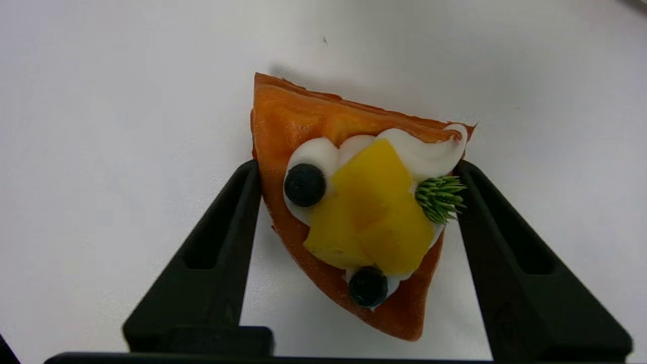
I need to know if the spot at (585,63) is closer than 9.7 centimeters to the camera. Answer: No.
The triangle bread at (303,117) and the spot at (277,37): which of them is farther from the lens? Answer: The spot at (277,37) is farther.
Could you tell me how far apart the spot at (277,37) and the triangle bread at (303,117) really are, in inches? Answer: Somewhere around 2.8 inches.
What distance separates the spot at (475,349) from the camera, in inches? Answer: 6.9 inches.
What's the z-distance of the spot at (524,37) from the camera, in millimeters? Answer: Around 176 millimeters.
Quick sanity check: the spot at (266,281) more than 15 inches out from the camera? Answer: No.
